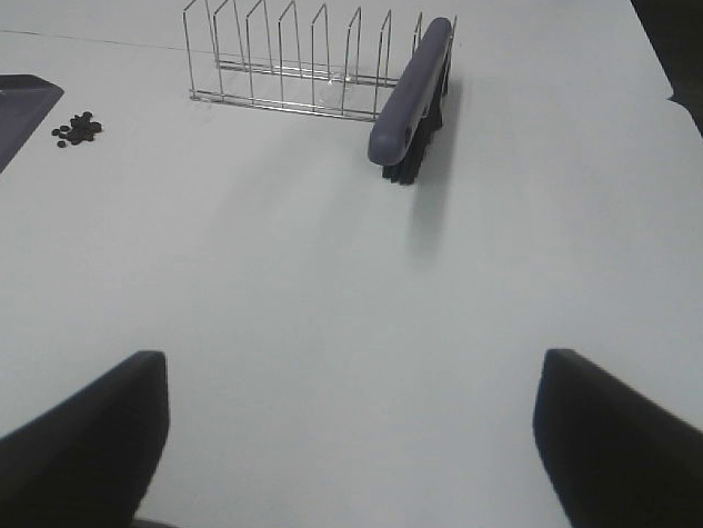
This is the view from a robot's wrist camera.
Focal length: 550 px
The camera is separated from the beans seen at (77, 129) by 59.3 centimetres.
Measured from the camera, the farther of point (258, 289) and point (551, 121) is point (551, 121).
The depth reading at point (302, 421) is 37.8 centimetres.
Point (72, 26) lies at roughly 75.7 centimetres from the camera.
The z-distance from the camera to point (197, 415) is 37.8 centimetres.
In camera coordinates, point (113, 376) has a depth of 10.2 centimetres.
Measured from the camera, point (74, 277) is 45.6 centimetres away.
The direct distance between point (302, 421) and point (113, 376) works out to 28.9 centimetres.
